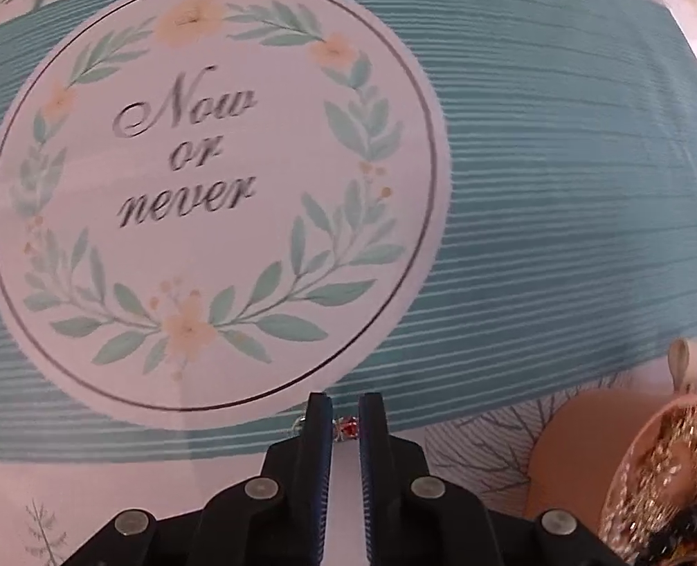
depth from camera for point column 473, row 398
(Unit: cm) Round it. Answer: about 15 cm
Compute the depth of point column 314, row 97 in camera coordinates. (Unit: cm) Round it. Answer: about 16 cm
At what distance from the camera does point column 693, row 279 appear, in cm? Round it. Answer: about 17 cm
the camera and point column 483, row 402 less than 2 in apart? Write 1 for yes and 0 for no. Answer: 0
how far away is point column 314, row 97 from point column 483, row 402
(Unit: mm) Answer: about 135 mm
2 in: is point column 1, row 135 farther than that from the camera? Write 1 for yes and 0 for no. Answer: 1
